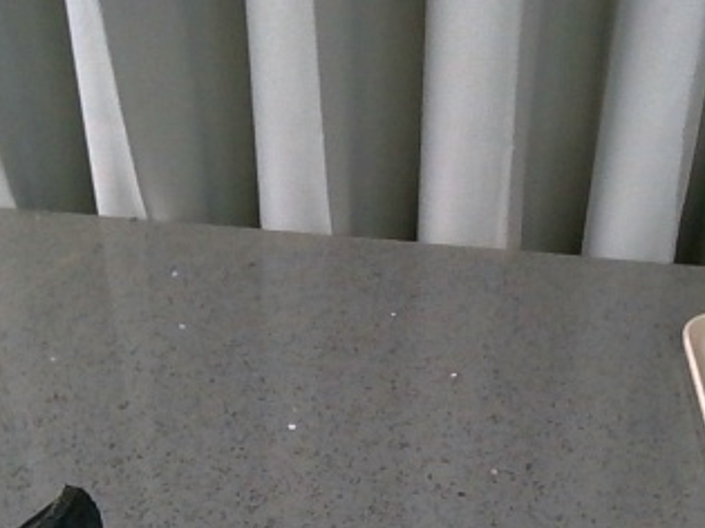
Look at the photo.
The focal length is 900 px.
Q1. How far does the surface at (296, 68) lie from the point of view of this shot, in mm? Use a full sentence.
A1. Measured from the camera, the surface at (296, 68) is 647 millimeters away.

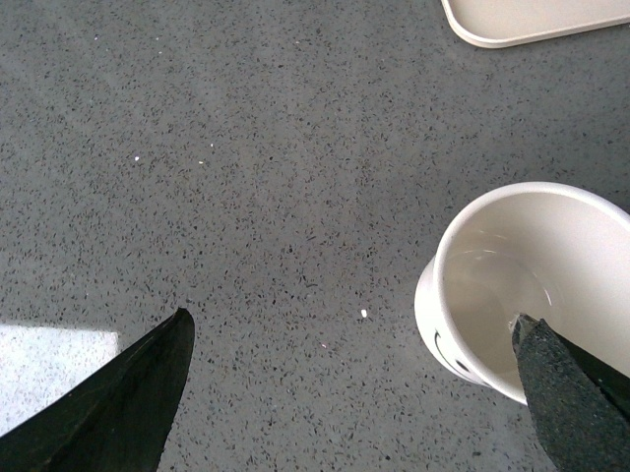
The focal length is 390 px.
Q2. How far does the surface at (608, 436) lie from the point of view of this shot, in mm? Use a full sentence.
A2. Measured from the camera, the surface at (608, 436) is 71 millimeters away.

